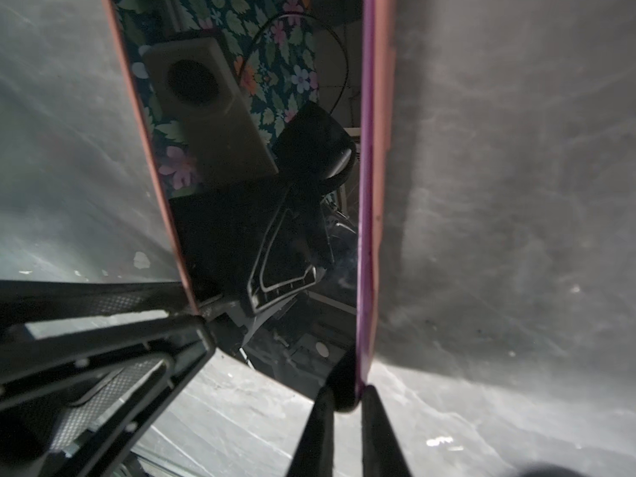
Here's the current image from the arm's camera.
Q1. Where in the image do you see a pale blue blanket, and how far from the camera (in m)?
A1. Not visible.

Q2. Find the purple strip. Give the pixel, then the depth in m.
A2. (365, 165), 0.072 m

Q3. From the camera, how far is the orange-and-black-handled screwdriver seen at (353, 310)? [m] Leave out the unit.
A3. Not visible.

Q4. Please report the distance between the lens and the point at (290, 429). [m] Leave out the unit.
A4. 0.074

